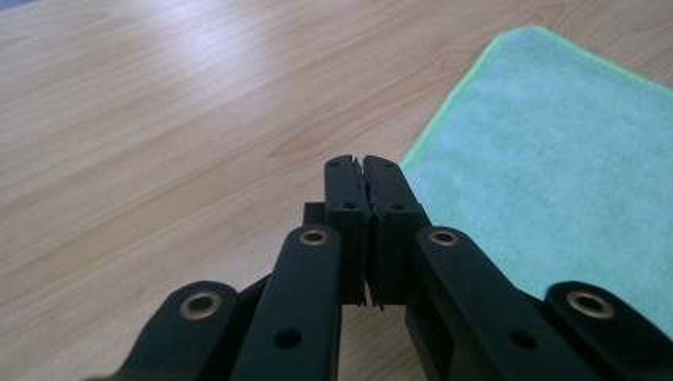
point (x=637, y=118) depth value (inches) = 8.0
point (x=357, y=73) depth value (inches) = 8.4
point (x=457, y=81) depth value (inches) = 8.4
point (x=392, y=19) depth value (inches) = 9.6
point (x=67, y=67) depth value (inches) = 8.3
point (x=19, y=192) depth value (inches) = 6.5
